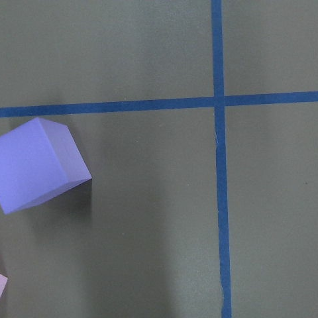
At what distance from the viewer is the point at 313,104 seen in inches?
11.77

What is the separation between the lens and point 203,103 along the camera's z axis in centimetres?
30.7

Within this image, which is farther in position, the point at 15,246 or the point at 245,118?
the point at 15,246

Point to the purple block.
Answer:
[32, 164]

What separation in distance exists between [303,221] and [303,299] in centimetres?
7.9

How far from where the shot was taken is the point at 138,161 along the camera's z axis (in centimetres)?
31.4

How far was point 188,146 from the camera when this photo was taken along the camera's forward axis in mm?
310

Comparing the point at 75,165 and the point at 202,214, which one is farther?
the point at 202,214

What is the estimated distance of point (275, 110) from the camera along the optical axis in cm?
30.2

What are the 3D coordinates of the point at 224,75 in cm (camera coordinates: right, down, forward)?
(6.6, -8.4, 30.5)

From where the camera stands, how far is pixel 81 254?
0.321 metres

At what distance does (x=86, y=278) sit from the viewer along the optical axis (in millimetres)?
321

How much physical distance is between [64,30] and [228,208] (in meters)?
0.248

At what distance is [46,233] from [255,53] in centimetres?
28.2

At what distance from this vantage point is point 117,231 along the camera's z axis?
31.7 centimetres

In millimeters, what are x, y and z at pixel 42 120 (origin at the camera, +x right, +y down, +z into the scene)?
(-100, -33, 264)

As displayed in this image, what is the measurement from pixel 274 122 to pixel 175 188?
4.69 inches

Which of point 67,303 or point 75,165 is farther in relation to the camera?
point 67,303
